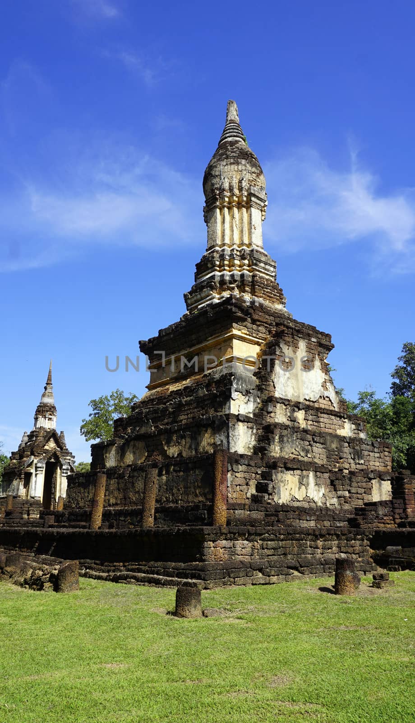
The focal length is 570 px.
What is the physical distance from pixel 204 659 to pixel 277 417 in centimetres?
855

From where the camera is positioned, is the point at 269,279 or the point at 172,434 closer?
the point at 172,434

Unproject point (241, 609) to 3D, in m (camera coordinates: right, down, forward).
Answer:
(0.45, 3.33, 7.71)

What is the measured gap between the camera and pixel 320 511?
1213cm

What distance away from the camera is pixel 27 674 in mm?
5000

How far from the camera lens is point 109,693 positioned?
446 centimetres

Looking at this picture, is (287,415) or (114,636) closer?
(114,636)

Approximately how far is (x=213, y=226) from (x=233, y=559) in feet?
38.5

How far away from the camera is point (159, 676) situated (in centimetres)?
487

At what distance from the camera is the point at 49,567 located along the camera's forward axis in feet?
35.1

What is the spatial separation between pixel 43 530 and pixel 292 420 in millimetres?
6907

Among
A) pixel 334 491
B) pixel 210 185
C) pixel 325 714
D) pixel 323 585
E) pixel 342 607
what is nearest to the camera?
pixel 325 714

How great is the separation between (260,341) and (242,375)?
1.99m

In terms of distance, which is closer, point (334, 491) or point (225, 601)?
point (225, 601)

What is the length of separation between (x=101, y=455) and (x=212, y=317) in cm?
529

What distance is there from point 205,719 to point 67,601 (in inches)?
208

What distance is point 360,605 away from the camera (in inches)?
319

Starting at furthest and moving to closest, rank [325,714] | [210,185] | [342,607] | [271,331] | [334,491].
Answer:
[210,185] → [271,331] → [334,491] → [342,607] → [325,714]

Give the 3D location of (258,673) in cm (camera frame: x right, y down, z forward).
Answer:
(43, 266, 490)

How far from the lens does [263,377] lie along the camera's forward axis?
14.1 m

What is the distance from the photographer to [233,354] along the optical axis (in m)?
14.9

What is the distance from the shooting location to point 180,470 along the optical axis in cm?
1231

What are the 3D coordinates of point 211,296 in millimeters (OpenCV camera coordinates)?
(115, -1946, 17250)
